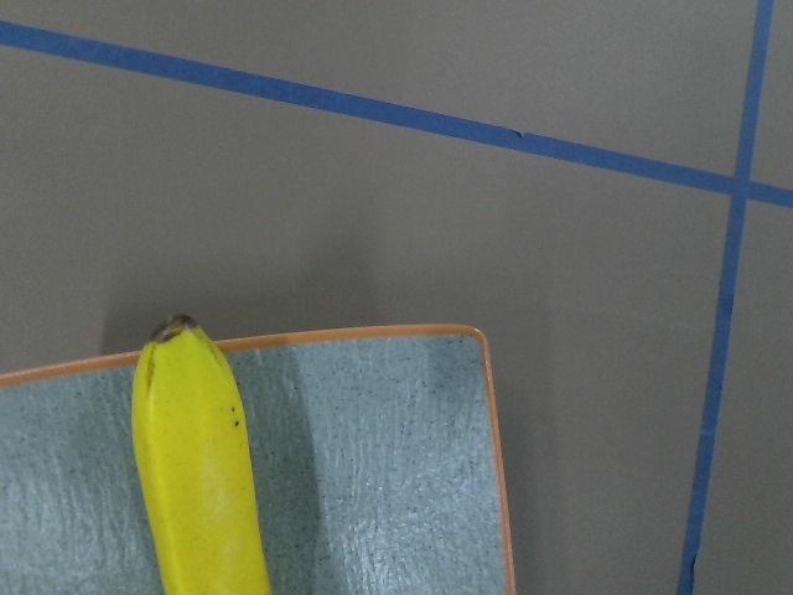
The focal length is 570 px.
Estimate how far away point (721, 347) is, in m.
0.325
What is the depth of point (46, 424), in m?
0.201
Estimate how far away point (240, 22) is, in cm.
26.8
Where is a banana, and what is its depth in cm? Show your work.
Location: (188, 415)
Endpoints: (138, 467), (248, 451)
Apparent size = sqrt((248 - 138)**2 + (467 - 451)**2) = 111 px
True size ~ 3.6 cm
Depth = focal length * true size / apparent size = 570 * 3.6 / 111 = 18.5 cm
